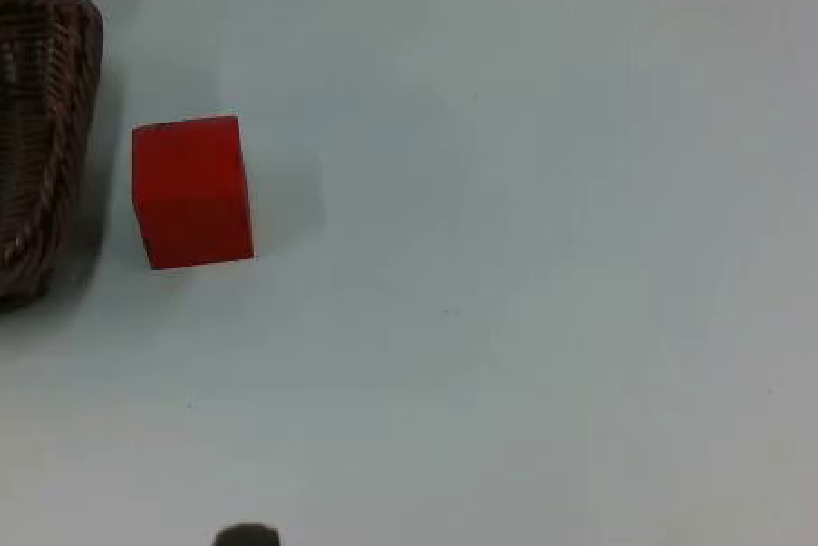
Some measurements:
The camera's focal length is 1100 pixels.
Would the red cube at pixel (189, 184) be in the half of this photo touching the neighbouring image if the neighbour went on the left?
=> Yes
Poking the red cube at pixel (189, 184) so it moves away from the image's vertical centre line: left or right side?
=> Right
